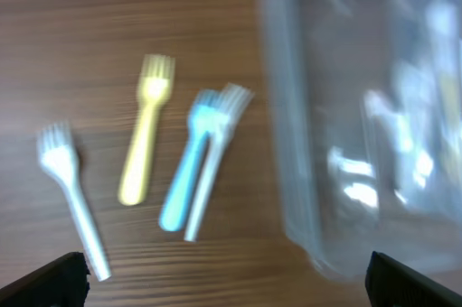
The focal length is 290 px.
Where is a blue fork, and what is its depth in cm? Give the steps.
Location: (174, 211)
Opposite edges: (169, 230), (208, 90)
Size in the image = √((208 - 169)² + (230 - 90)²) = 145 px
Real size ≈ 15.7 cm
Distance = focal length × real size / size in the image = 290 × 15.7 / 145 = 31.4 cm
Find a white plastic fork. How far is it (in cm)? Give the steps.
Location: (237, 96)
Opposite edges: (191, 210), (240, 86)
Size in the image = √((240 - 191)² + (210 - 86)²) = 133 px
Real size ≈ 14.8 cm
Distance = focal length × real size / size in the image = 290 × 14.8 / 133 = 32.3 cm
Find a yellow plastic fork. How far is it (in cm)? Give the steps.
Location: (156, 79)
Opposite edges: (128, 205), (162, 55)
Size in the image = √((162 - 128)² + (205 - 55)²) = 154 px
Real size ≈ 16.7 cm
Distance = focal length × real size / size in the image = 290 × 16.7 / 154 = 31.4 cm
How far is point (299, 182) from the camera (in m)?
0.326
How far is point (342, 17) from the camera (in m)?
0.356
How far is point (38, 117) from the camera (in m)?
0.305
